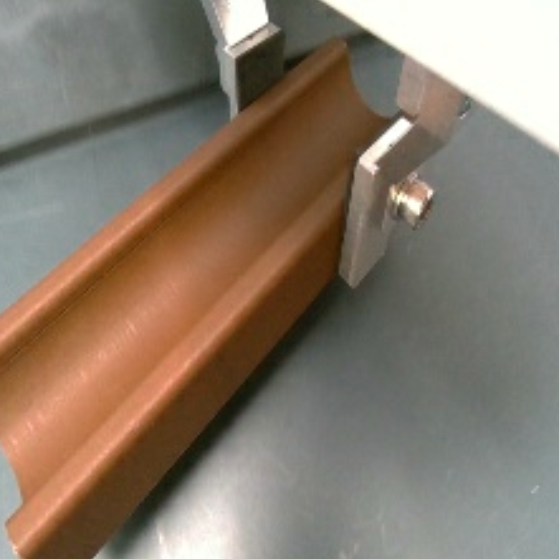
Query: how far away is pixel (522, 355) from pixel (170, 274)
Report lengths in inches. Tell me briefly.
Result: approx 5.1 inches
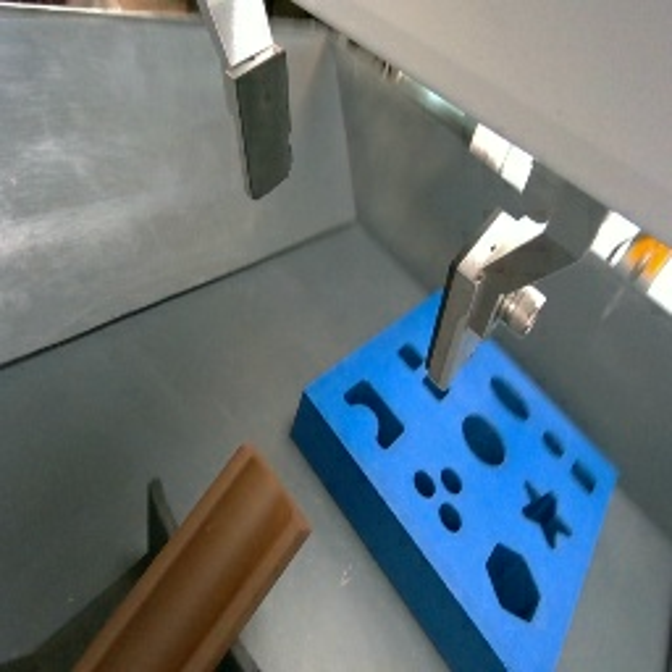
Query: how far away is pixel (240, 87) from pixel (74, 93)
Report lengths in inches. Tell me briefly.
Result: approx 12.7 inches
